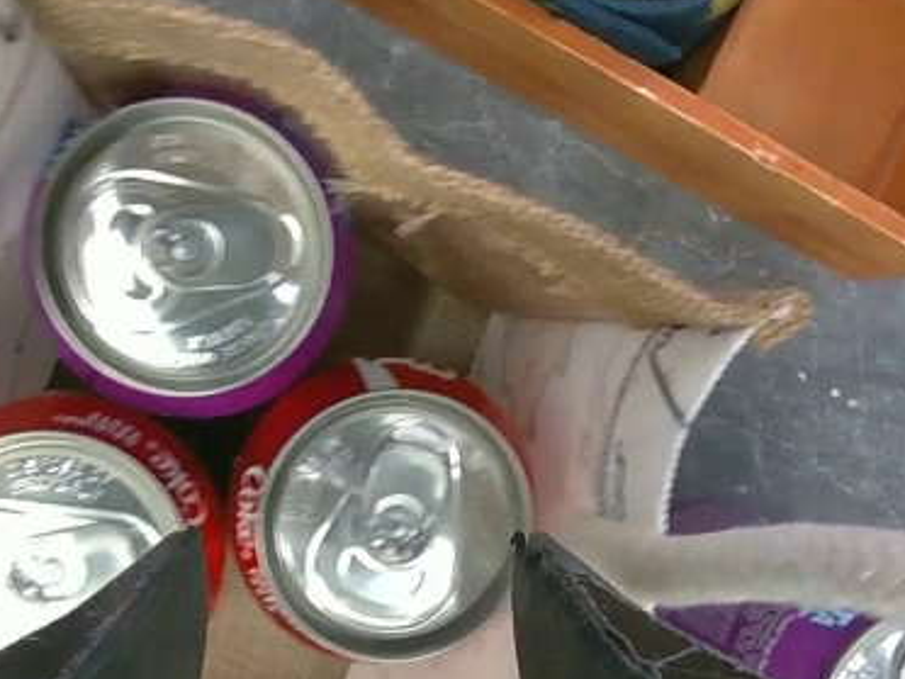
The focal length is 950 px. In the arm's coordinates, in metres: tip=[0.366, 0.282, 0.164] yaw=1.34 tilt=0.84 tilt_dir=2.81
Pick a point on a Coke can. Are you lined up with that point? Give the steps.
Coke can: at (383, 497)
Going straight down, the gripper lands at: (338, 535)
Error right in the image ≈ 0.009 m
Error up in the image ≈ 0.007 m
Image right, in the arm's axes = (cos(yaw), sin(yaw)) = (cos(1.34), sin(1.34)) = (0.229, 0.973)
Image up, in the arm's axes = (-sin(yaw), cos(yaw)) = (-0.973, 0.229)
Move = error right × image right + error up × image up = 0.009 × (0.229, 0.973) + 0.007 × (-0.973, 0.229) = (-0.005, 0.010) m
Goal = tip + move = (0.366, 0.282) + (-0.005, 0.010) = (0.361, 0.292) m
Distance to move = √((-0.005)² + 0.010²) = 0.011 m
Lined up (within 0.02 m)? 0.011 < 0.02, so yes
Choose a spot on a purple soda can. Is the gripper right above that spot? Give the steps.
Purple soda can: at (188, 242)
Going straight down, the gripper lands at: (338, 535)
Error right in the image ≈ -0.028 m
Error up in the image ≈ 0.055 m
Image right, in the arm's axes = (cos(yaw), sin(yaw)) = (cos(1.34), sin(1.34)) = (0.229, 0.973)
Image up, in the arm's axes = (-sin(yaw), cos(yaw)) = (-0.973, 0.229)
Move = error right × image right + error up × image up = -0.028 × (0.229, 0.973) + 0.055 × (-0.973, 0.229) = (-0.060, -0.015) m
Goal = tip + move = (0.366, 0.282) + (-0.060, -0.015) = (0.306, 0.267) m
Distance to move = √((-0.060)² + (-0.015)²) = 0.062 m
Lined up (within 0.02 m)? 0.062 ≥ 0.02, so no
